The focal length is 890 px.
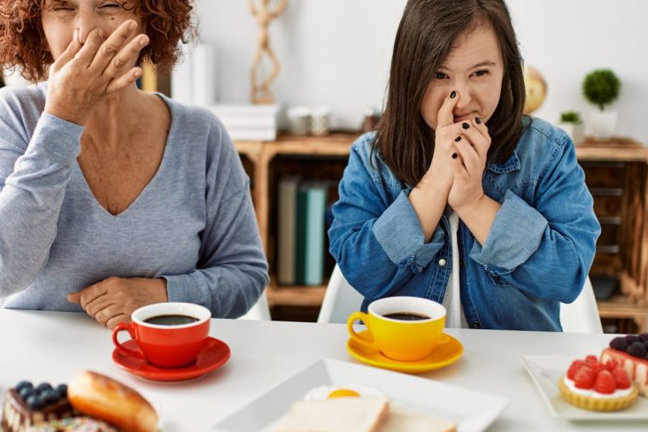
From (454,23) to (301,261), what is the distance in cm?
148

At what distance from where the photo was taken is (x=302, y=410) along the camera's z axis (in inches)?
38.5

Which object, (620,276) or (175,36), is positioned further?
(620,276)

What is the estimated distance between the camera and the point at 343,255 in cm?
153

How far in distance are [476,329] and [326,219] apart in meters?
1.46

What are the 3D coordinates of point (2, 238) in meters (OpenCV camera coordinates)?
(-0.48, 0.03, 1.31)

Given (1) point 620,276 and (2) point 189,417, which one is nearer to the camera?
(2) point 189,417

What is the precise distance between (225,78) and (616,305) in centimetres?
142

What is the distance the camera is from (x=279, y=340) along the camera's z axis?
129 centimetres

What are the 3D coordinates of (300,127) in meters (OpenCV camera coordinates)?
(-0.07, -0.28, 2.82)

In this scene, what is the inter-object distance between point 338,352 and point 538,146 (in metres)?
0.56

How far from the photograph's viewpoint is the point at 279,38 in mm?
2904

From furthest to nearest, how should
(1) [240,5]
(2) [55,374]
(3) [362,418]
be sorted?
(1) [240,5] > (2) [55,374] > (3) [362,418]

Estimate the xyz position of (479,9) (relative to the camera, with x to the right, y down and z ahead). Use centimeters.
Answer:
(25, -34, 148)

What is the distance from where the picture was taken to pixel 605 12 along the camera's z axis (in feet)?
9.26

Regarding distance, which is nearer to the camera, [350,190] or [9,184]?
[9,184]

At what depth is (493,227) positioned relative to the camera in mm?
1423

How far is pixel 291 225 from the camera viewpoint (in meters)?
2.79

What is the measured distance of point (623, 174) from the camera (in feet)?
9.67

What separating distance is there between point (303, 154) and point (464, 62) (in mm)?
1304

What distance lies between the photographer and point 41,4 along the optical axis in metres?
1.47

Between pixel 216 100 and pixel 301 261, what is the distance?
1.99ft

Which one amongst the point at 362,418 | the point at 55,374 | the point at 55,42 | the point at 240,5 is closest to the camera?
the point at 362,418
